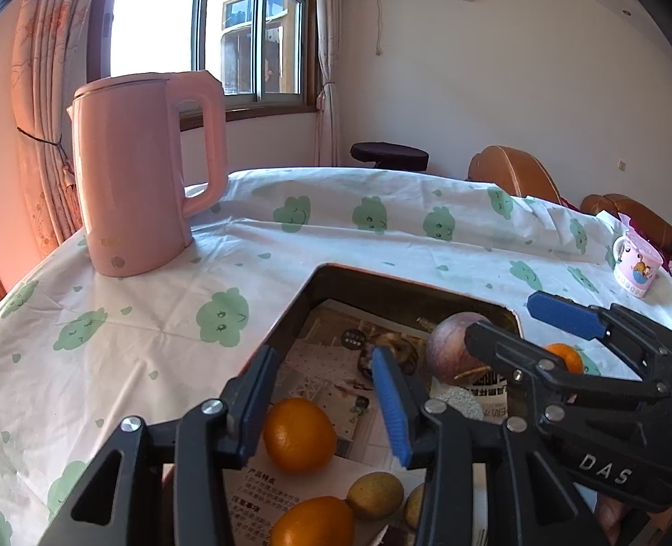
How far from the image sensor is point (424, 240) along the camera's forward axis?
33.2cm

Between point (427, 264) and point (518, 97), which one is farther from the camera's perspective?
point (518, 97)

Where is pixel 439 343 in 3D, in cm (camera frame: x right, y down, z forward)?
(6.1, 4.1, 15.3)

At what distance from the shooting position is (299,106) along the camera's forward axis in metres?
1.786

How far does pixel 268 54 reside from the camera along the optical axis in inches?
57.00

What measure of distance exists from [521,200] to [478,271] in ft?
0.692

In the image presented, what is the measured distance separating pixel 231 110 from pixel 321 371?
4.760 feet

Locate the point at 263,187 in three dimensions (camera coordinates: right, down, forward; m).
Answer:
(-0.094, -0.112, 0.345)

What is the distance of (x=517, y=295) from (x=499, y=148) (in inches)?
57.12

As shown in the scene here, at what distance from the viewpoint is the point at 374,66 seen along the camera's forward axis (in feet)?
6.313

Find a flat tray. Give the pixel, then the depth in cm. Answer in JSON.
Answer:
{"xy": [313, 285], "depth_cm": 19.5}

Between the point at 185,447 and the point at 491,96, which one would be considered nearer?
the point at 185,447

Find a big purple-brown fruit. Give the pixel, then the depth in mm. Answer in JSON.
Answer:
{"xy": [451, 350], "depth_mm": 146}

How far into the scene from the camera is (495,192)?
14.56 inches

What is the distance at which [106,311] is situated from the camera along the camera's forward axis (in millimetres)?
198

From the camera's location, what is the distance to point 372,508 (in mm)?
89

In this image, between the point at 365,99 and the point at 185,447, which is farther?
the point at 365,99

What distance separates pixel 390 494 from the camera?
0.308 ft

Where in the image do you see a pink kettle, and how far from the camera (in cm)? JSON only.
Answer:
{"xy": [143, 175], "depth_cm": 22.1}

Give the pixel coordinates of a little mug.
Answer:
(637,267)

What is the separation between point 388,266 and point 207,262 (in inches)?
7.34
